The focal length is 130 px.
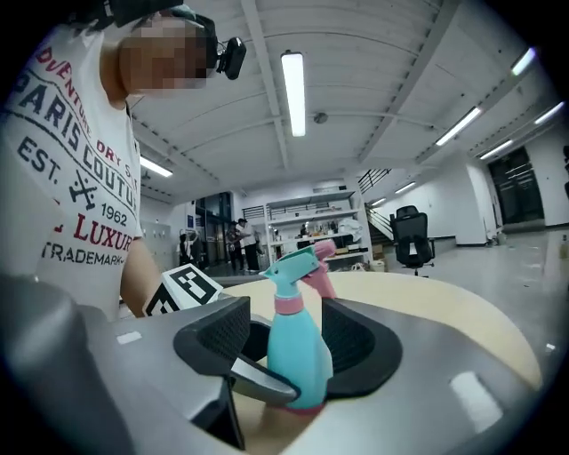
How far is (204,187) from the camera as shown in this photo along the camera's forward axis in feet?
10.670

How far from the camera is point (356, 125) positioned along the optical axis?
1876 mm

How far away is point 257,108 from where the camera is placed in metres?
1.476

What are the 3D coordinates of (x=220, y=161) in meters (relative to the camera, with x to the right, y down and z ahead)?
(-1.368, -1.458, 2.490)

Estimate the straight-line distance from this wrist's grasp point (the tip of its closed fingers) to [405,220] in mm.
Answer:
2086

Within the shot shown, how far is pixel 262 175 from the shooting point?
311.0 cm

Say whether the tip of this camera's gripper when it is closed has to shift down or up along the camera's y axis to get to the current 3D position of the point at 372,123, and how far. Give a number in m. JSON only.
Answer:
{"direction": "up", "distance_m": 1.981}

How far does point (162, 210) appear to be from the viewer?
3.105m

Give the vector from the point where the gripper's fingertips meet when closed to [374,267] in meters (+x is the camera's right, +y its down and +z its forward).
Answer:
(1.513, 0.582, 1.847)

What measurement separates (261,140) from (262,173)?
39.37 inches

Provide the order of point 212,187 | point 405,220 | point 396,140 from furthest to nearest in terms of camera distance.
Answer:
point 212,187, point 396,140, point 405,220

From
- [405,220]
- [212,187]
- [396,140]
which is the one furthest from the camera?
[212,187]

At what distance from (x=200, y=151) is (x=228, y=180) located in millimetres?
1154

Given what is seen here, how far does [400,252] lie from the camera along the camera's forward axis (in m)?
1.554

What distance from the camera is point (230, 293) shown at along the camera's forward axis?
627 millimetres

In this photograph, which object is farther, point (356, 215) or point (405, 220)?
point (356, 215)

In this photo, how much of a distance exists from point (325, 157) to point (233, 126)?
2.138m

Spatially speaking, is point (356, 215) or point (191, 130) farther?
point (356, 215)

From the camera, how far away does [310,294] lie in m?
0.538

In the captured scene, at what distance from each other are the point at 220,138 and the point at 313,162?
2.124 metres

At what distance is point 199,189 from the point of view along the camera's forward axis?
3.270 m

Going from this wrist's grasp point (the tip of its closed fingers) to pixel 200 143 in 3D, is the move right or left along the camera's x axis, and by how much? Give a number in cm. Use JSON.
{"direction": "left", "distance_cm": 144.8}

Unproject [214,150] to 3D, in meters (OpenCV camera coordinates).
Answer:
(-1.324, -1.505, 2.146)

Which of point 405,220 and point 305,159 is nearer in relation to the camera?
point 405,220

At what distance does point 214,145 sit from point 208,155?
0.350 m

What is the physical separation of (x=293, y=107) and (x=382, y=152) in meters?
2.735

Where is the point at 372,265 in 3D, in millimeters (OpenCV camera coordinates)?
(1527, 616, 2062)
